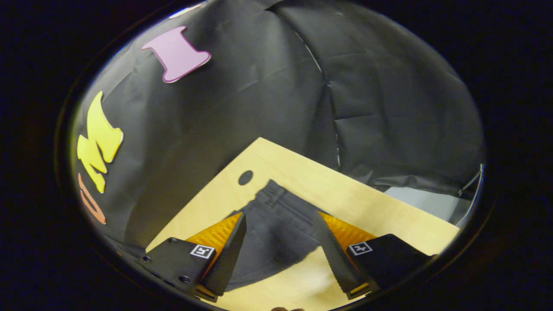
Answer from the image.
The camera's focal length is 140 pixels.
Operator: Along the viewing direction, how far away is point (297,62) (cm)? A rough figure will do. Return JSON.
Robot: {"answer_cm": 42}
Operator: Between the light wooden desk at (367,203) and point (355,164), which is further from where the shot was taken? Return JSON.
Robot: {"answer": "point (355,164)"}
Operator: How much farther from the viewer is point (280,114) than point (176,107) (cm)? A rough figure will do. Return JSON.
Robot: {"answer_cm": 20}
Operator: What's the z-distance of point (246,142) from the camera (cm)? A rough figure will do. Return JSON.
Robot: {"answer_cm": 43}
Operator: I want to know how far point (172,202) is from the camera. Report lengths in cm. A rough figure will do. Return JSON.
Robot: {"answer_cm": 33}
